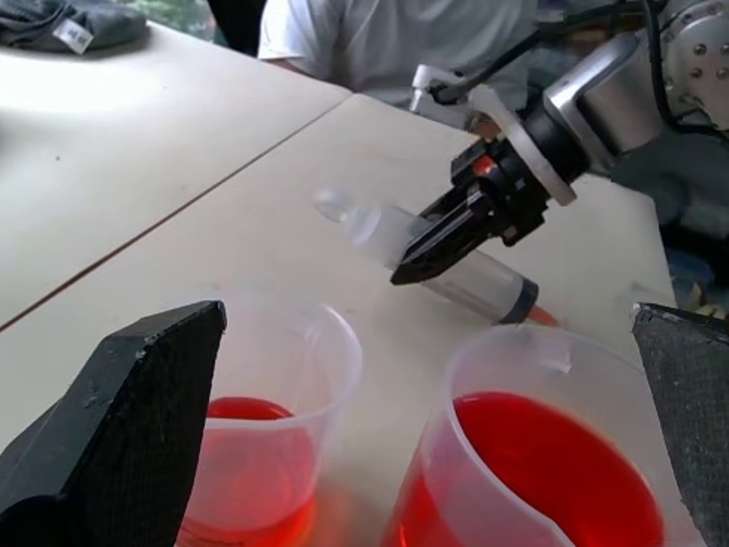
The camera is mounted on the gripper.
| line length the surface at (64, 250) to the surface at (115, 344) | 32.7 centimeters |
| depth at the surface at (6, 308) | 31.0 centimeters |
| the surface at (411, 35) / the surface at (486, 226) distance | 73.6 centimeters |
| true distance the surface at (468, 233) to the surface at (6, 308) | 25.6 centimeters |
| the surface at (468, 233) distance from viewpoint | 34.6 centimeters |
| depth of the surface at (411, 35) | 98.0 centimeters |
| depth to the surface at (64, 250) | 36.4 centimeters |
